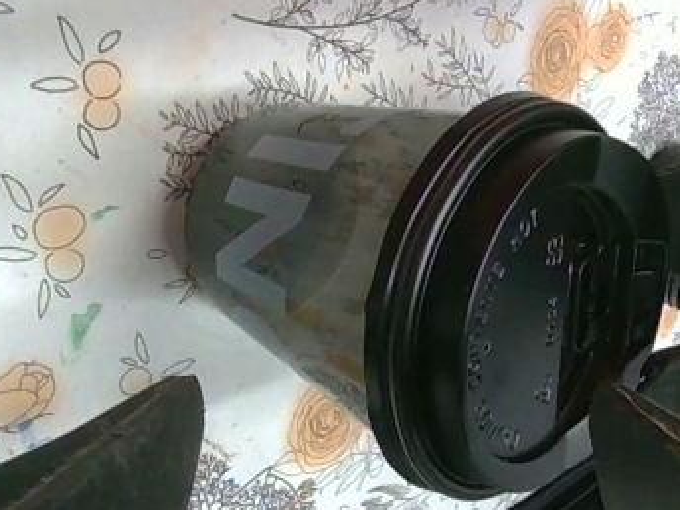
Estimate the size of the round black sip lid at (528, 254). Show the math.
Physical size ≈ 8.3 cm
Edges: (458, 496), (572, 107)
Apparent size = √((572 - 458)² + (496 - 107)²) = 405 px
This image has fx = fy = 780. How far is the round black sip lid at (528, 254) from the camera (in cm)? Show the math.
Depth = focal length × physical size / apparent size = 780 × 8.3 / 405 = 16.0 cm
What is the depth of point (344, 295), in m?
0.15
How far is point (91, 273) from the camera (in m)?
0.20
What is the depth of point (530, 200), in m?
0.14
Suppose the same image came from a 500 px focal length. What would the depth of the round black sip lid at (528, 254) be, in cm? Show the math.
Depth = focal length × physical size / apparent size = 500 × 8.3 / 405 = 10.2 cm
